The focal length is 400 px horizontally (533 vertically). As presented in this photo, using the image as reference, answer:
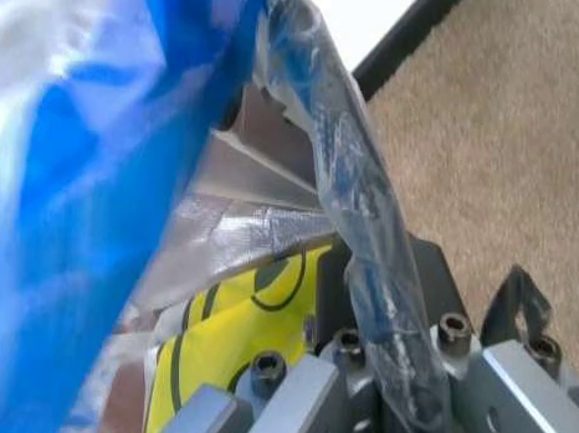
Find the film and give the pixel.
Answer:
(362, 243)

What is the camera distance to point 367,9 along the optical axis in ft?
1.529

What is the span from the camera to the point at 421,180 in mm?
485

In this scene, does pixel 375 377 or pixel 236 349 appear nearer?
pixel 375 377

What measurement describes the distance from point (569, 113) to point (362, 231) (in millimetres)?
426

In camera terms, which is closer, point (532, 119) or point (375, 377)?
point (375, 377)

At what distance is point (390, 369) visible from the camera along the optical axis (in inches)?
3.35

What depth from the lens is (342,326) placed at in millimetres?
102

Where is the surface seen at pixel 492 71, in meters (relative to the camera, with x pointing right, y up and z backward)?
(0.240, 0.129, -0.459)

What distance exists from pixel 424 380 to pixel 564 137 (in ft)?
1.372

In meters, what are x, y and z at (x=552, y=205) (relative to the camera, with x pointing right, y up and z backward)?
(0.272, 0.009, -0.393)

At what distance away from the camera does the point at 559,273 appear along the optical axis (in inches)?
14.77

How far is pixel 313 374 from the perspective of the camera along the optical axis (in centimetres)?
7.9

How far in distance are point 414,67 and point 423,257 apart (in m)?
0.452

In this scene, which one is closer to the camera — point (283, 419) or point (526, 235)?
point (283, 419)

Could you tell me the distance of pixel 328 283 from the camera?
112 mm

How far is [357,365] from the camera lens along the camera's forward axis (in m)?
0.090

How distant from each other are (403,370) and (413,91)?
47.5cm
